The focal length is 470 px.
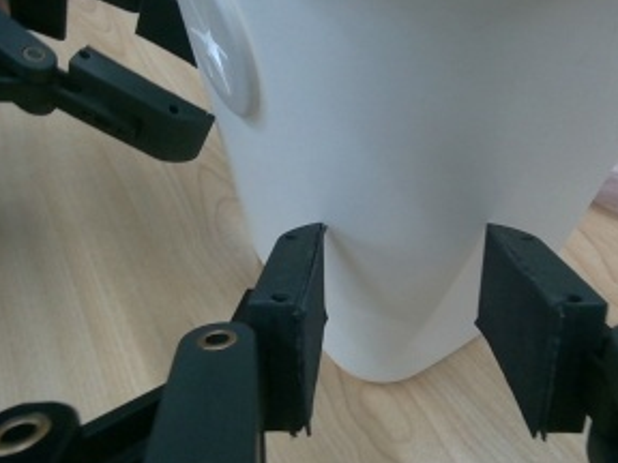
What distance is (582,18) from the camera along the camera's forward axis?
0.087m

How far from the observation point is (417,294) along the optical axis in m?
0.130

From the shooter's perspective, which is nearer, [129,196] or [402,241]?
[402,241]

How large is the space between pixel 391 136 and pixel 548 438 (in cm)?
12.6

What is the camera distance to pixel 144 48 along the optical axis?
1.134ft

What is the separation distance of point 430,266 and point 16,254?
0.649 feet

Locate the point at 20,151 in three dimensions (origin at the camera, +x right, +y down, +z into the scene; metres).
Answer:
(-0.159, -0.045, 0.277)

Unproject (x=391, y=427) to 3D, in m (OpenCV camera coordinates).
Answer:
(0.029, 0.069, 0.161)

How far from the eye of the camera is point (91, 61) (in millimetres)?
147

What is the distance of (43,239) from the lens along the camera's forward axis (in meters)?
0.233

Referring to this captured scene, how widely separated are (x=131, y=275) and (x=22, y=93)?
0.091 metres

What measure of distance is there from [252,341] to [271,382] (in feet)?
0.038

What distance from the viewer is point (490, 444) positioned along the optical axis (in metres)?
0.154

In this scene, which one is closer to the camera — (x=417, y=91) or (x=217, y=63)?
(x=417, y=91)

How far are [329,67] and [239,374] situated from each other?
2.57 inches

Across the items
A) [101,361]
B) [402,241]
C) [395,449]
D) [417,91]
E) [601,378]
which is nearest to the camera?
[601,378]

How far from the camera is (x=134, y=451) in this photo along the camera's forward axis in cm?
6.5

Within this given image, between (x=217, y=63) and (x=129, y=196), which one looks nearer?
(x=217, y=63)

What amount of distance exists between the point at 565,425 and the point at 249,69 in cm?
10.2

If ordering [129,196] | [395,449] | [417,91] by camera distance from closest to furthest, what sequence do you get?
[417,91] → [395,449] → [129,196]

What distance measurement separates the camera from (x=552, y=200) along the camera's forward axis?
0.392 feet

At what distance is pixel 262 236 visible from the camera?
18.0cm

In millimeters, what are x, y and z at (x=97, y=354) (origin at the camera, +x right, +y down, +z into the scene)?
(-81, 48, 190)
